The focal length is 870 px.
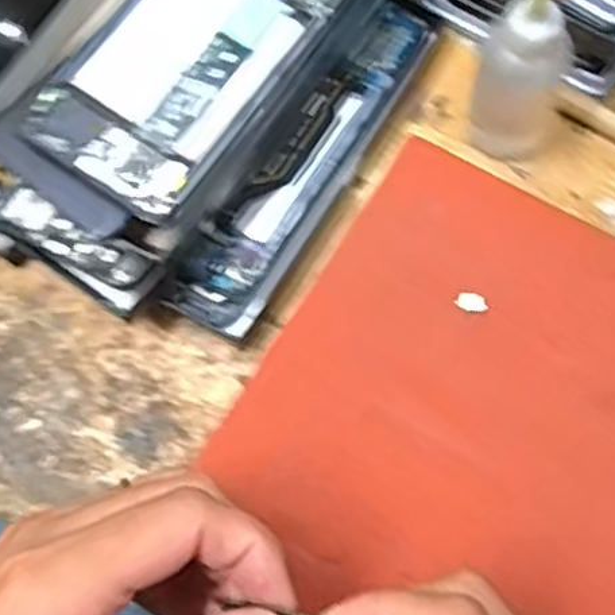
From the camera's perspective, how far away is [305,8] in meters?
0.342

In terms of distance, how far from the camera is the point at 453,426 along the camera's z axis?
347mm

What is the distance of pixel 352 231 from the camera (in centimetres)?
37.6

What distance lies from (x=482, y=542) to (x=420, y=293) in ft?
0.331

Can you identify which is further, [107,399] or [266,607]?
[107,399]

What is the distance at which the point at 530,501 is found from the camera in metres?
0.335

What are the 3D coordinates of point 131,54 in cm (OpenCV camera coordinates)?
(-6.7, -9.9, 34.2)

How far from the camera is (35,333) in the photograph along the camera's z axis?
383 mm

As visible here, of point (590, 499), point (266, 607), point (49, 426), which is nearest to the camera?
point (266, 607)

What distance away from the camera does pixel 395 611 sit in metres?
0.249

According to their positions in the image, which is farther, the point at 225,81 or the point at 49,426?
the point at 49,426

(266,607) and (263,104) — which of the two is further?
(263,104)

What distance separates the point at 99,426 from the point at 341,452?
100mm

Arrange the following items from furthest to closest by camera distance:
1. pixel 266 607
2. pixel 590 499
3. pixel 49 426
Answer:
pixel 49 426 → pixel 590 499 → pixel 266 607

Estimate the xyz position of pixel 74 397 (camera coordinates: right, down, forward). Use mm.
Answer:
(-93, 36, 372)

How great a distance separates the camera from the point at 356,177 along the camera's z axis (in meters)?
0.382

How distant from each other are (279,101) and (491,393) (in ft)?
0.471

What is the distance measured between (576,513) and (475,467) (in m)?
0.042

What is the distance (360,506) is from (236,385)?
0.236ft

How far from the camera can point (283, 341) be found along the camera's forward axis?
0.365 meters

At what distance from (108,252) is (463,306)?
0.144m

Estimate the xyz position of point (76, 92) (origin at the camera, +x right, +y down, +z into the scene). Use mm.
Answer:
(-87, -83, 339)

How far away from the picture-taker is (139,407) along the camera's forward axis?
367 mm
